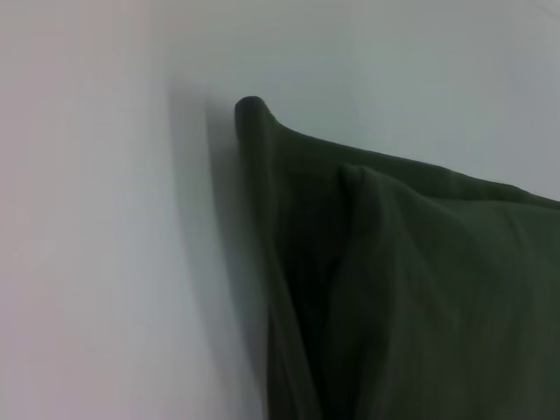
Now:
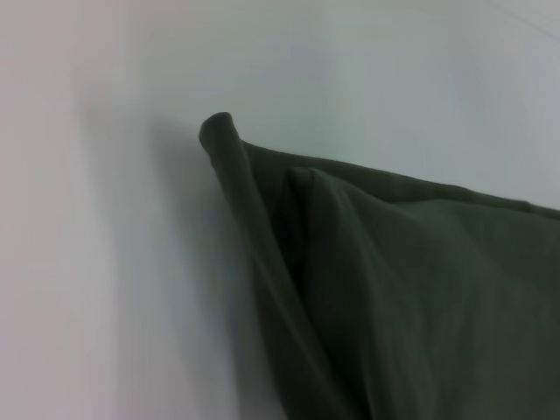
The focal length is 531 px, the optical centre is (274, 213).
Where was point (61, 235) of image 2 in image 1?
[123, 218]
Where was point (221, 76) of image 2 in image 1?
[275, 68]
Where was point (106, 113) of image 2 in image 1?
[166, 99]
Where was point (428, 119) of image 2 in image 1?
[475, 119]
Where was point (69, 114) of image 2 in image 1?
[131, 98]
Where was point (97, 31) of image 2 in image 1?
[158, 18]
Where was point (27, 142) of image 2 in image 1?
[91, 124]
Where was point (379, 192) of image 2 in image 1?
[429, 189]
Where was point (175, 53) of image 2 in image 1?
[231, 43]
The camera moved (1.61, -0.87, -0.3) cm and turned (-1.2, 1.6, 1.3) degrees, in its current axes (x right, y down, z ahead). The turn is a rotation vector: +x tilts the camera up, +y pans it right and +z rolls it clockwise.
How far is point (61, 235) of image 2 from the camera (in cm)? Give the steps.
In image 1: (123, 218)
Lens distortion: small
With the camera's turn undone = (123, 218) rotated by (1.2, -1.6, -1.3) degrees = (107, 210)
Disparity in x = 107 - 61 = 46 px
Pixels from centre = 107 - 274 = -167 px
Depth = (focal length * move right - pixels from centre * move ahead) / disparity = (531 * 1.61 - (-167) * (-0.3)) / 46 = (854.91 - 50.1) / 46 = 804.81 / 46 = 17.5 cm
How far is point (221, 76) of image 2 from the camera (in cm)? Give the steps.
In image 1: (275, 68)
Lens distortion: small
With the camera's turn undone = (275, 68) rotated by (1.2, -1.6, -1.3) degrees = (257, 56)
Disparity in x = 257 - 221 = 36 px
Pixels from centre = 257 - 274 = -17 px
Depth = (focal length * move right - pixels from centre * move ahead) / disparity = (531 * 1.61 - (-17) * (-0.3)) / 36 = (854.91 - 5.1) / 36 = 849.81 / 36 = 23.6 cm
